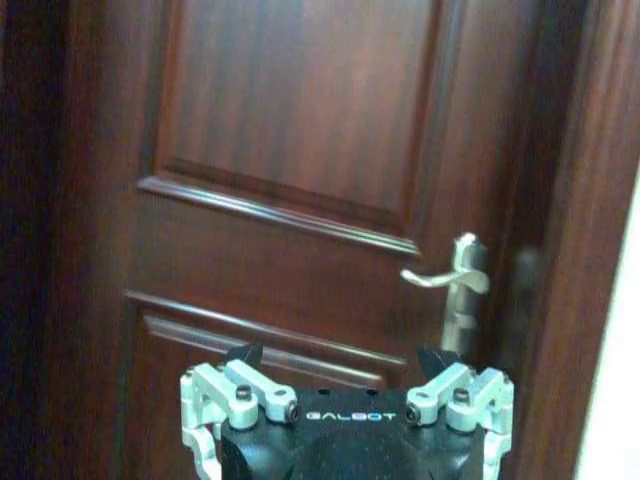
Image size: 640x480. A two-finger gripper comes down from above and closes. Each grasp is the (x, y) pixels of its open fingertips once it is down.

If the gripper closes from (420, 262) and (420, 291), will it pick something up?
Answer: Yes

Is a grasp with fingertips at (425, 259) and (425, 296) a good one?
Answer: Yes

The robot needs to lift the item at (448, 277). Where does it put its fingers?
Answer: [[436, 289], [438, 259]]

